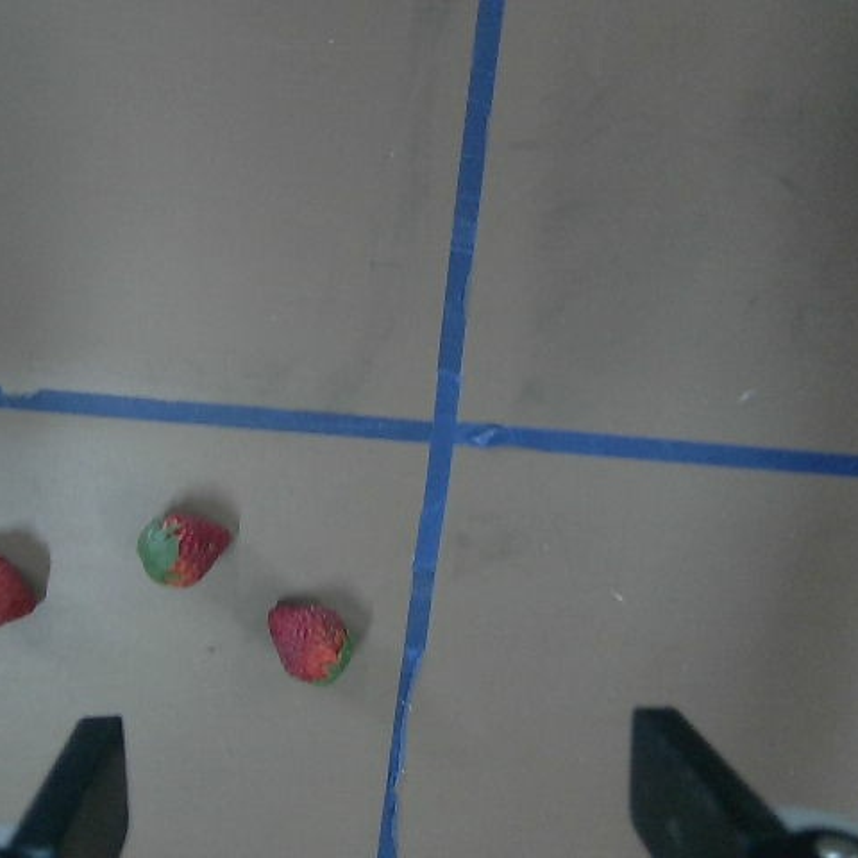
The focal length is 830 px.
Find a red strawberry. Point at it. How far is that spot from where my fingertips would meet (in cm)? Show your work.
Where the fingertips would meet: pixel (372, 730), depth ≈ 16.0 cm
Red strawberry: pixel (177, 546), depth ≈ 33.7 cm
Forward = object depth − fingertip depth = 33.7 − 16.0 = 17.7 cm
Right of the fingertips ≈ -6.6 cm
Down from the fingertips ≈ -1.1 cm
Total distance = √(forward² + right² + down²) = √(17.7² + (-6.6)² + (-1.1)²) = 18.9 cm
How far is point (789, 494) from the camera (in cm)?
36.3
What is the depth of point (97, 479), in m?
0.36
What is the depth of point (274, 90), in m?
0.33
